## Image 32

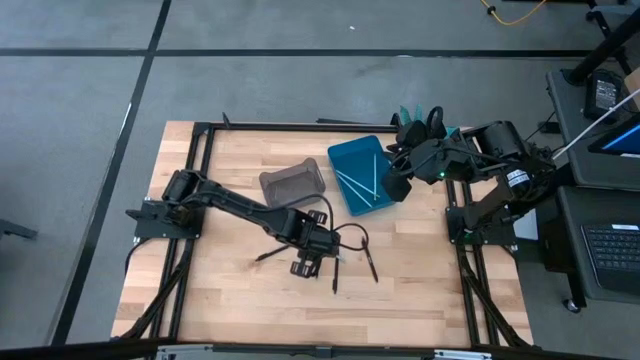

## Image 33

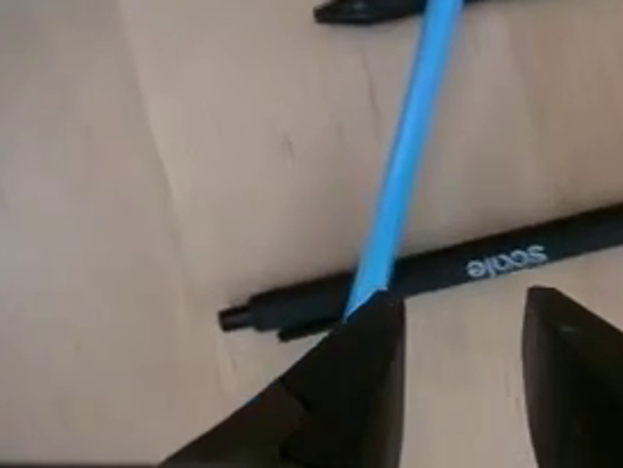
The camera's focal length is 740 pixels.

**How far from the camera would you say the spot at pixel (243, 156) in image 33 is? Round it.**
19 cm

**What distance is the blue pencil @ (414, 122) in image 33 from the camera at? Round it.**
18 cm

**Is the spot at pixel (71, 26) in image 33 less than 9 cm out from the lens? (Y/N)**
N

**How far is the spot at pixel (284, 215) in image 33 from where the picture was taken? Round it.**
19 cm

